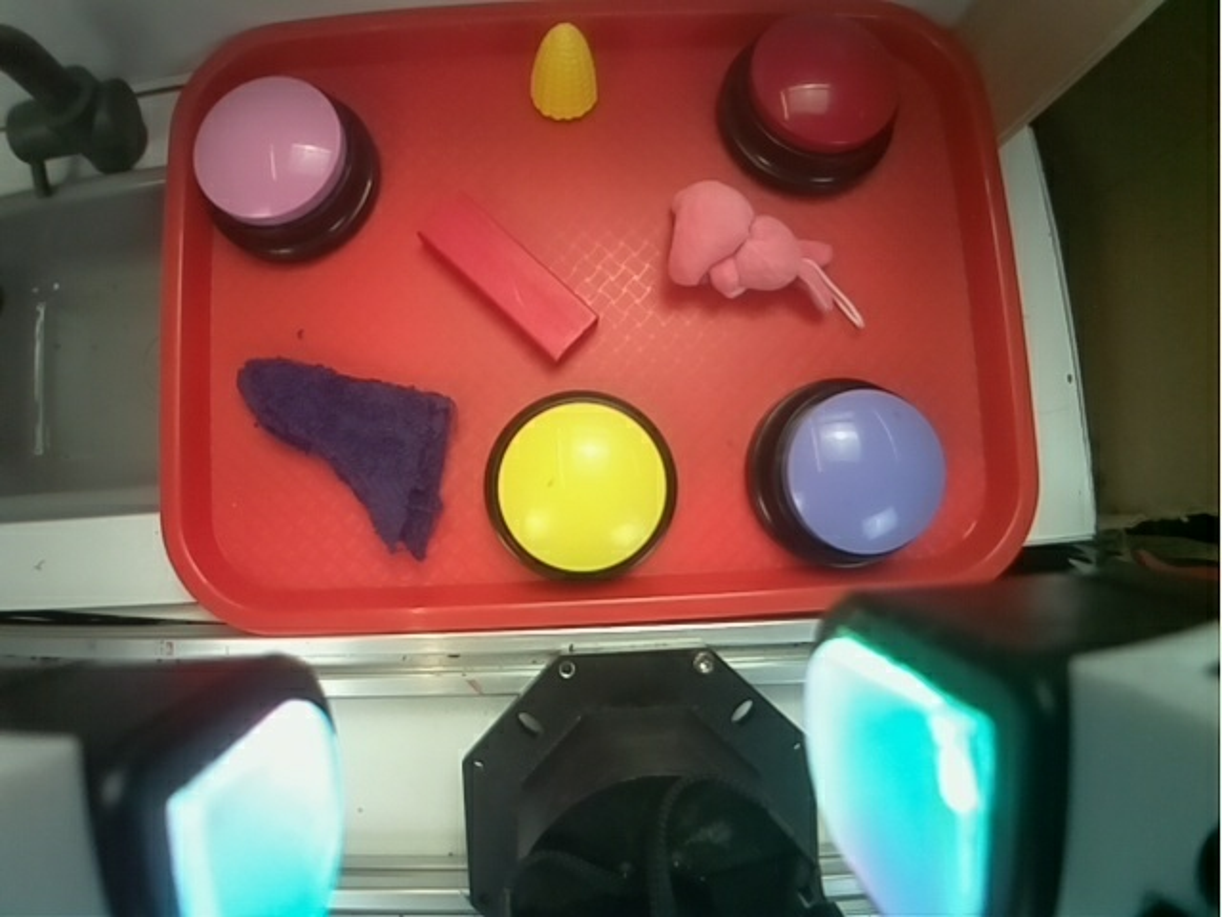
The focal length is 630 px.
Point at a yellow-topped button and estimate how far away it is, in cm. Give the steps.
Pixel: (581, 484)
Endpoints: (581, 394), (581, 579)
Size in pixels = 579 - 394 = 185 px
Actual size ≈ 8.3 cm
Distance from the camera = focal length · actual size / size in pixels = 630 · 8.3 / 185 = 28.3 cm
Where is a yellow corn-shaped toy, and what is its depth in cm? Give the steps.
Pixel: (566, 71)
Endpoints: (531, 72), (596, 72)
Size in pixels = 596 - 531 = 65 px
Actual size ≈ 3.2 cm
Distance from the camera = focal length · actual size / size in pixels = 630 · 3.2 / 65 = 31.0 cm
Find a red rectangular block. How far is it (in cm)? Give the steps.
Pixel: (505, 276)
Endpoints: (436, 210), (577, 339)
Size in pixels = √((577 - 436)² + (339 - 210)²) = 191 px
Actual size ≈ 9.5 cm
Distance from the camera = focal length · actual size / size in pixels = 630 · 9.5 / 191 = 31.3 cm
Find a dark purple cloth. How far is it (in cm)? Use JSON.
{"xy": [361, 444], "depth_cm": 30.4}
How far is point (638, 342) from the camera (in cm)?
30.8
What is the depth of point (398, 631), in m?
0.293
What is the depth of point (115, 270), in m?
0.328
